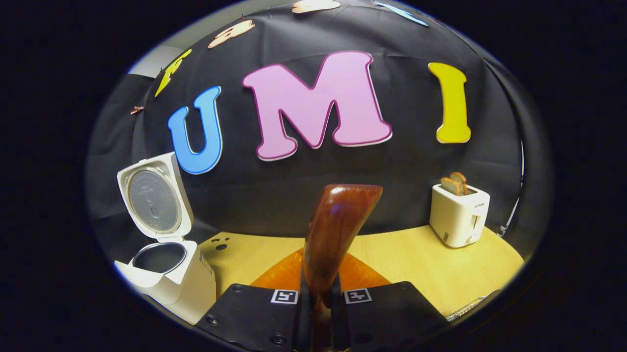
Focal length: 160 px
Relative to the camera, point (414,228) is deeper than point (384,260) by 5 in.
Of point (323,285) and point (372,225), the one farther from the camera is point (372,225).
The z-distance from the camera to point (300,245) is 21 in.
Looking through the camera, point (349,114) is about 14 in away.
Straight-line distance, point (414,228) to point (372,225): 7 in.
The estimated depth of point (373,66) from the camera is 11 in.
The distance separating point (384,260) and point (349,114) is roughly 18 in.
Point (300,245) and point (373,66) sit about 27 in from each other.
